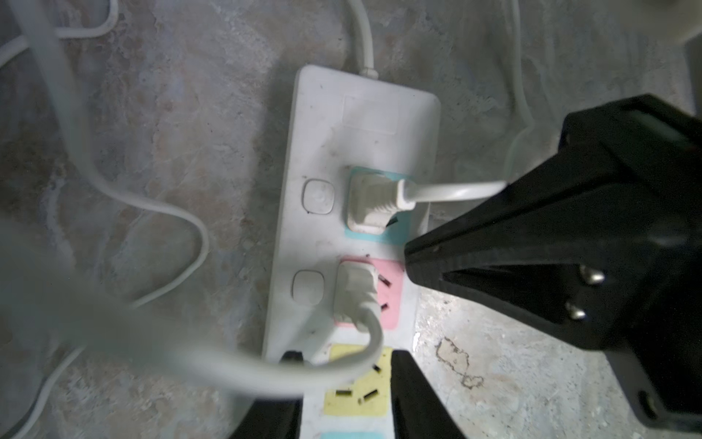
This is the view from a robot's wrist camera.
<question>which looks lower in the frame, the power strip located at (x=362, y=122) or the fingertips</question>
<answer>The fingertips are lower in the frame.</answer>
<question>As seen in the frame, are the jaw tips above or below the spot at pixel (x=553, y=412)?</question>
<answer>In the frame, the jaw tips are above the spot at pixel (x=553, y=412).</answer>
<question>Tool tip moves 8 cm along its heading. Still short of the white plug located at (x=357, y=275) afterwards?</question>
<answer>No</answer>
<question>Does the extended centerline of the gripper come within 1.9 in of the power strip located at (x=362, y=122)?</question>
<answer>No</answer>
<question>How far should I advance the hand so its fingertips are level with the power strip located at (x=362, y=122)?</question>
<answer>Estimated 6.9 cm.</answer>
